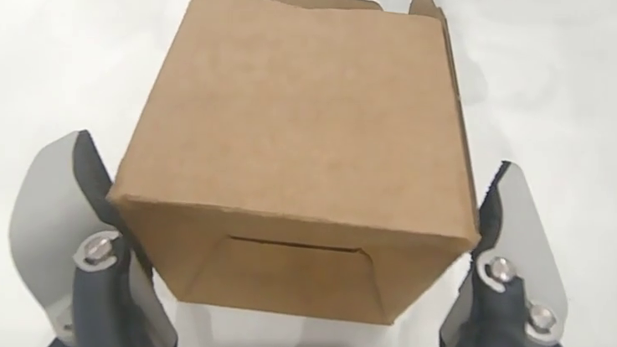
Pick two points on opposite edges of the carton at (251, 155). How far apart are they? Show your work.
Actual size ≈ 8.3 cm
Endpoints: (124, 156), (469, 154)
Size in pixels = √((469 − 124)² + (156 − 154)²) = 345 px
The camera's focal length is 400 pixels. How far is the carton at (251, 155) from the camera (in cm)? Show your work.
Distance from the camera = focal length × actual size / size in pixels = 400 × 8.3 / 345 = 9.6 cm
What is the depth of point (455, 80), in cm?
11.7
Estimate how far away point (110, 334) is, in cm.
6.8
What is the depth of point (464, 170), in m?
0.098
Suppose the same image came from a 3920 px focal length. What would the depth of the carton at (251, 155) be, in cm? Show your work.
Distance from the camera = focal length × actual size / size in pixels = 3920 × 8.3 / 345 = 94.3 cm
